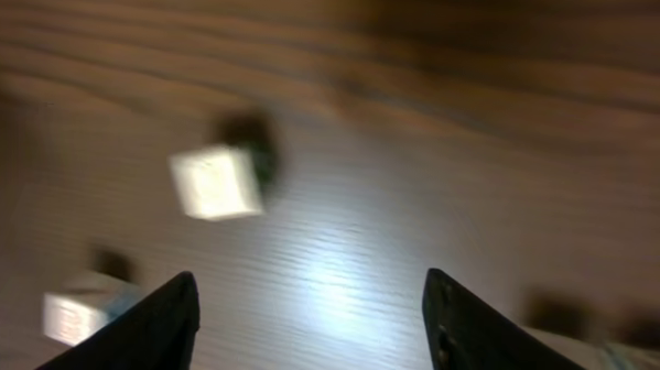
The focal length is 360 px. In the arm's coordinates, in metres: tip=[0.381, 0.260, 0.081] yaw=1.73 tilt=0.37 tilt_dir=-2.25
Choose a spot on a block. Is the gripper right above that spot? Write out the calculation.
Block: pixel (213, 171)
Spot straight below the gripper: (350, 213)
Gap right in the image ≈ -0.067 m
Gap up in the image ≈ 0.021 m
Image right, in the arm's axes = (cos(yaw), sin(yaw)) = (cos(1.73), sin(1.73)) = (-0.159, 0.987)
Image up, in the arm's axes = (-sin(yaw), cos(yaw)) = (-0.987, -0.159)
Move = gap right × image right + gap up × image up = -0.067 × (-0.159, 0.987) + 0.021 × (-0.987, -0.159) = (-0.010, -0.069) m
New position = tip + move = (0.381, 0.260) + (-0.010, -0.069) = (0.371, 0.191) m
Length of the move = √((-0.010)² + (-0.069)²) = 0.070 m
Lined up (within 0.02 m)? 0.070 ≥ 0.02, so no
